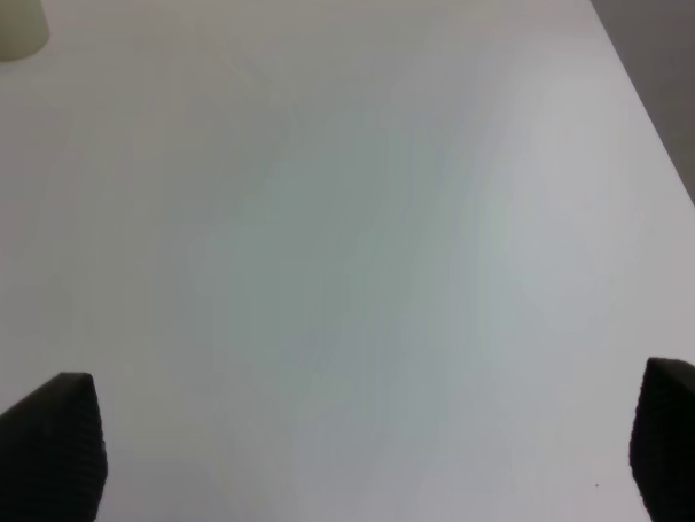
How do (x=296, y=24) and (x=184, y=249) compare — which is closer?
(x=184, y=249)

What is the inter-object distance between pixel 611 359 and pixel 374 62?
287 millimetres

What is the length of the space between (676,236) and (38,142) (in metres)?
0.42

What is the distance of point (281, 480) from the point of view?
1.080 feet

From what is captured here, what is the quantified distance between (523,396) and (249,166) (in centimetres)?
22.8

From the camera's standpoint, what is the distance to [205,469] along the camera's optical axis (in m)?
0.33

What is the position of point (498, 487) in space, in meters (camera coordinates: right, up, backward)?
(0.072, -0.107, -0.330)

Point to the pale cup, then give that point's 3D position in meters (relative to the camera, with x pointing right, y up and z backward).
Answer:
[12,20], at (-0.239, 0.172, -0.498)

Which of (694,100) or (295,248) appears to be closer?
(295,248)

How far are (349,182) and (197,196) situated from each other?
98 mm

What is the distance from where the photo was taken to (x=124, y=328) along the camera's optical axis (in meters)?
0.38

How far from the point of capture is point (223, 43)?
21.45 inches

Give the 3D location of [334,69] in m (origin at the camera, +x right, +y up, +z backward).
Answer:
(-0.010, 0.146, -0.526)

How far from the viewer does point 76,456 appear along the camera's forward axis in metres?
0.11

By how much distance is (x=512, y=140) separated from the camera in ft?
1.58

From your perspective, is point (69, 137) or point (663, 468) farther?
point (69, 137)

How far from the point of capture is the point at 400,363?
14.55 inches

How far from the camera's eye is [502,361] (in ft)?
1.22
